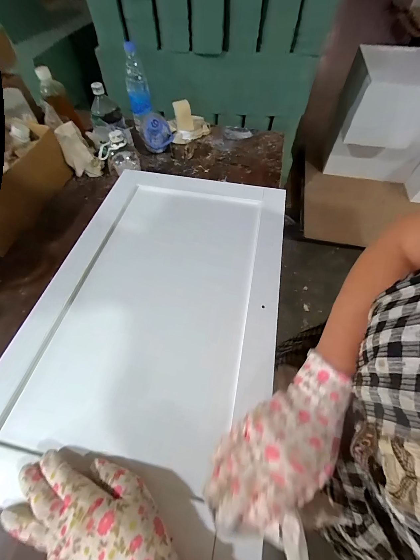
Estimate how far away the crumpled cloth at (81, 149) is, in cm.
63.3
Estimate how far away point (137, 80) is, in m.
0.684
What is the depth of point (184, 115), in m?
0.772
